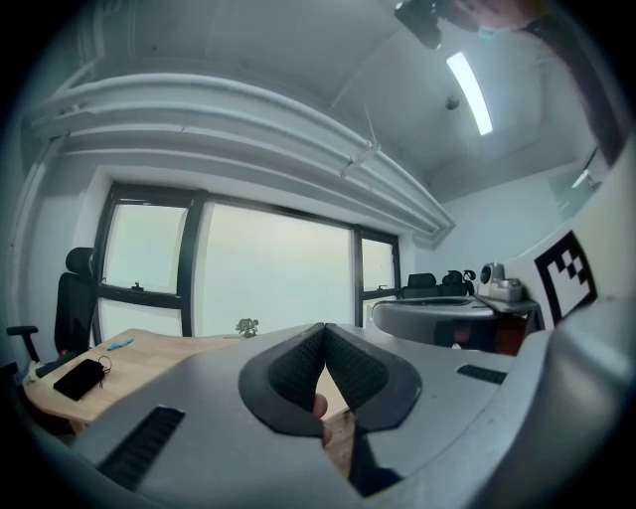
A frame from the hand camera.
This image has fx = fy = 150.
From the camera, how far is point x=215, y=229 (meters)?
1.097m or so.
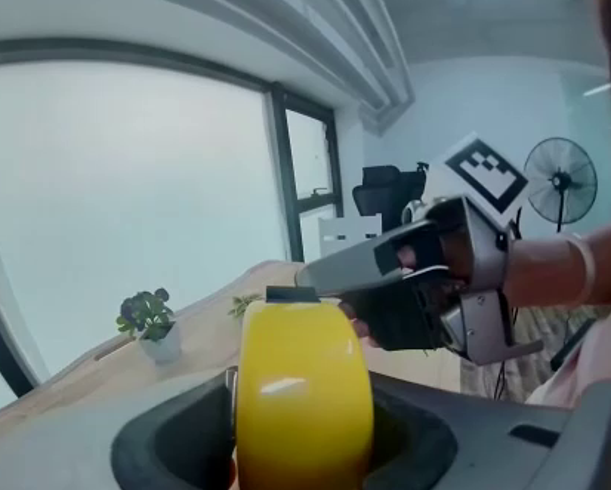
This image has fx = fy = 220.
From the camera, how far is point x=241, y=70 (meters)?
1.109m or so.
